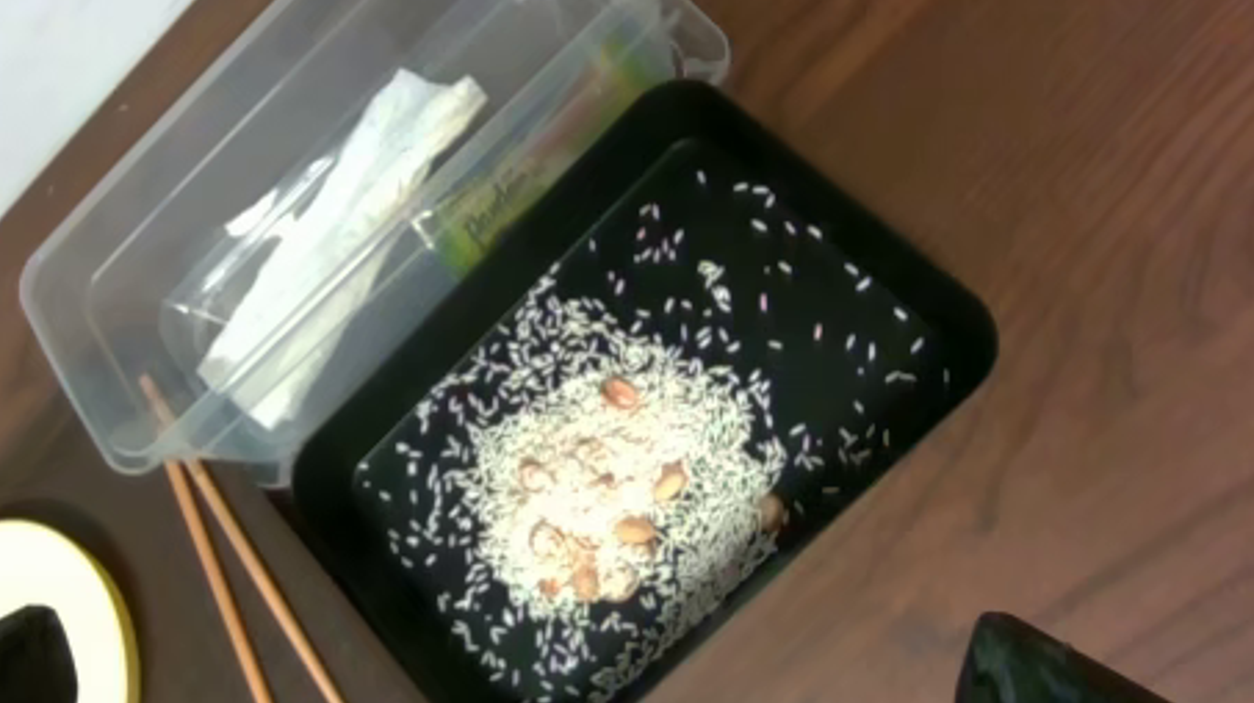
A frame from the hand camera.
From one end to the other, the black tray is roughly 0.290 metres.
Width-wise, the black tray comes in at 0.191 metres.
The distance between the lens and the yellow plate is 0.514 metres.
